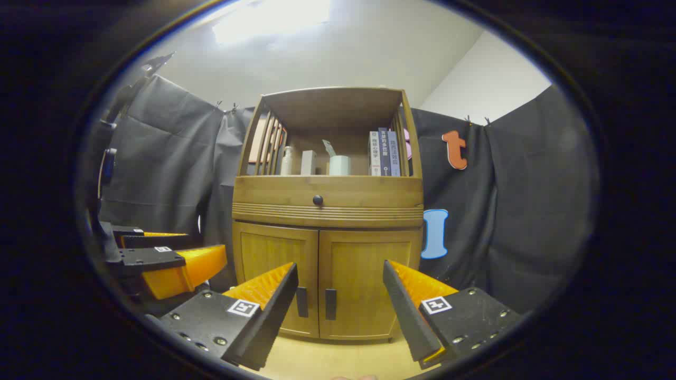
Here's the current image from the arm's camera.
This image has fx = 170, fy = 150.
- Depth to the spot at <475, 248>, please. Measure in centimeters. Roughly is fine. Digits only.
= 52
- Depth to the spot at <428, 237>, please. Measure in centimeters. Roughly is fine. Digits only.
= 60
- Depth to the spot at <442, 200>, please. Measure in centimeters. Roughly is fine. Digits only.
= 64
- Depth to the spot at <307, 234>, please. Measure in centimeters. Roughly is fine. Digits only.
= 30
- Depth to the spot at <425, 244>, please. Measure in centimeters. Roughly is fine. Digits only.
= 59
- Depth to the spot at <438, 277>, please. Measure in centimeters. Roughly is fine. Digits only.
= 54
